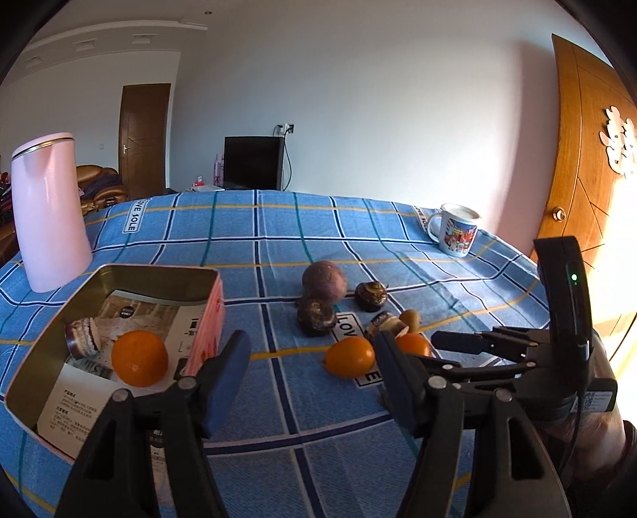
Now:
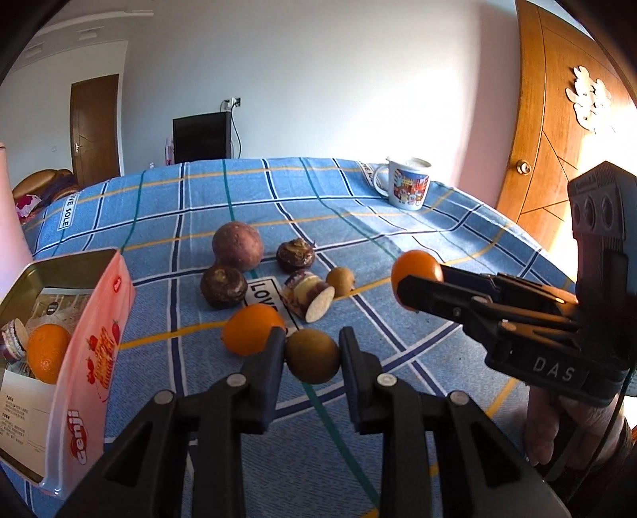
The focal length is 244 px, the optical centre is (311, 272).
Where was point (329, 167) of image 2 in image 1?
[389, 211]
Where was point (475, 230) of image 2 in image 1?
[512, 279]
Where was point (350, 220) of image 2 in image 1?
[410, 265]
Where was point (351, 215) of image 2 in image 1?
[410, 260]
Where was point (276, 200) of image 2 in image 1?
[343, 239]
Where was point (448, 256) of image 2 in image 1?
[489, 303]
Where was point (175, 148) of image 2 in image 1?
[225, 165]
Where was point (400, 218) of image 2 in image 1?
[450, 265]
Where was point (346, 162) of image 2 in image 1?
[403, 206]
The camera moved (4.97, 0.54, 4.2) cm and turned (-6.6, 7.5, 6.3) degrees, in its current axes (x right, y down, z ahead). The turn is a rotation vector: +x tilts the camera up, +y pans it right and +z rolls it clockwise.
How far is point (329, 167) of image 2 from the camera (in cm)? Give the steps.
Same point in image 1: (389, 211)
Lens distortion: too large to triangulate
Depth by eye ~ 46.7 cm
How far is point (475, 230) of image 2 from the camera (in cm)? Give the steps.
Same point in image 1: (512, 279)
Lens distortion: too large to triangulate
Depth by eye ~ 37.0 cm
